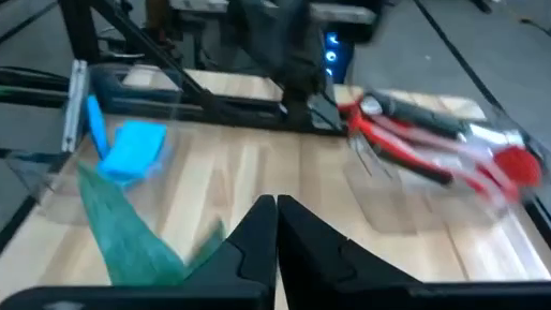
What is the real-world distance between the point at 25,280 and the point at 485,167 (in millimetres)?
610

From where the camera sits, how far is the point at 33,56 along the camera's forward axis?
2409mm

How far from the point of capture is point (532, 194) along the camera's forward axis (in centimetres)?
50.7

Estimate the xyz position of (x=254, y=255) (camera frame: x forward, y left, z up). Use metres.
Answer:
(0.067, 0.004, -0.019)

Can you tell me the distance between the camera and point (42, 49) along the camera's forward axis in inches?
97.92

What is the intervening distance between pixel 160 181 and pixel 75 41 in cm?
26.4

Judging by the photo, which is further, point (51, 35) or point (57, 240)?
point (51, 35)

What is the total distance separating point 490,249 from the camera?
49.9 cm

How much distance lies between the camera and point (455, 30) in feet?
11.313

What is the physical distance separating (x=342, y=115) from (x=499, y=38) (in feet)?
11.557

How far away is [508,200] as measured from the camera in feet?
1.677

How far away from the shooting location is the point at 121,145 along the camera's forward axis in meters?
0.503

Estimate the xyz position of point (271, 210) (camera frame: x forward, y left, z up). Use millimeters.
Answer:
(92, 1, -15)

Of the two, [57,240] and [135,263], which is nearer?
[135,263]

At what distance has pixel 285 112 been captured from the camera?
2.082ft

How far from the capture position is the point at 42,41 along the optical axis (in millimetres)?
2587

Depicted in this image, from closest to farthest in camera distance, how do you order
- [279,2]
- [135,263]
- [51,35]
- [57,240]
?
[135,263] < [279,2] < [57,240] < [51,35]

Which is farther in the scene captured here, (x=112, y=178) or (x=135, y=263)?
(x=112, y=178)

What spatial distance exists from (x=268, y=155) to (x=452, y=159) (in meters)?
0.276

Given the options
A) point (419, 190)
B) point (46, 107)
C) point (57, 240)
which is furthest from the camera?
point (46, 107)

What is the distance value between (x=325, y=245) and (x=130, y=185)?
0.491m

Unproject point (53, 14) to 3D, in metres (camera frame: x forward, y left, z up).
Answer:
(2.980, 2.003, 1.265)

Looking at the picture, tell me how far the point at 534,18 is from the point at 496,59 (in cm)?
121.1
